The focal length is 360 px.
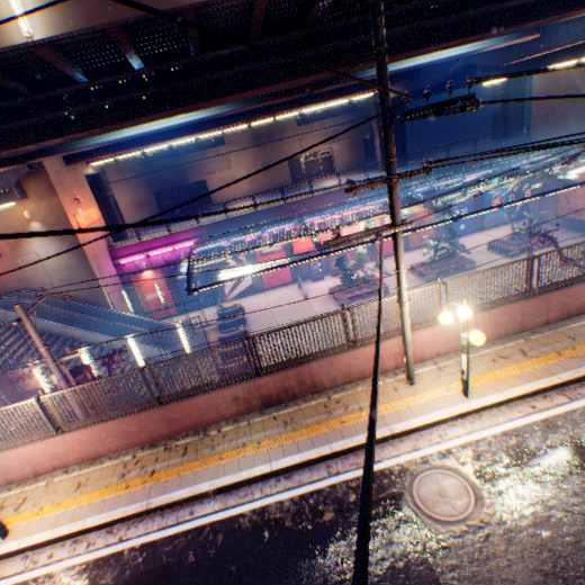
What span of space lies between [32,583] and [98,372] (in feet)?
50.2

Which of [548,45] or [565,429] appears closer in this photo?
[565,429]

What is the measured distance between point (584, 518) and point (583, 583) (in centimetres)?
108

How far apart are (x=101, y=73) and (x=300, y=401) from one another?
11352 mm

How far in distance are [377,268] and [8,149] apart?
26.9 metres

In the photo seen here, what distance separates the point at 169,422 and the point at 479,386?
7726 millimetres

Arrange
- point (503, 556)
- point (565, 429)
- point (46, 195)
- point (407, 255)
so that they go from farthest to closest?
point (407, 255), point (46, 195), point (565, 429), point (503, 556)

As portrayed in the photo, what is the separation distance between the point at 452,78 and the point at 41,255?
32003mm

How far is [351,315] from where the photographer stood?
8.92 meters

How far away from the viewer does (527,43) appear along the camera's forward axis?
19.2 m

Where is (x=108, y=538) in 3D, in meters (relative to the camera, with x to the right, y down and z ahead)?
(-3.81, 5.09, 7.13)

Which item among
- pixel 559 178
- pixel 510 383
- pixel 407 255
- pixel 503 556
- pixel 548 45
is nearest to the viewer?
pixel 503 556

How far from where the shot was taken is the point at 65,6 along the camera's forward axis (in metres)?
7.63

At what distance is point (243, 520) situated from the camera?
695 centimetres

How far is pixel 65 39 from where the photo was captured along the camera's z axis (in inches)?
346

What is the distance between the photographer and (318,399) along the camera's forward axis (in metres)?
9.40

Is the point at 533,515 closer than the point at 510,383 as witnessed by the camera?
Yes

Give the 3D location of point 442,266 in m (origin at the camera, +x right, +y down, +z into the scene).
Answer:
(11.60, -2.00, 28.52)

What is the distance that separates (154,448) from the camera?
353 inches

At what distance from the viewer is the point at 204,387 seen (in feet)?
30.2

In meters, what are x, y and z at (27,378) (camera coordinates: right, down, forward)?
(-14.23, 4.63, 18.62)

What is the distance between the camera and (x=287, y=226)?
24.2 m

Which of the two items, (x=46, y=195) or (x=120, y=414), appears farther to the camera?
(x=46, y=195)
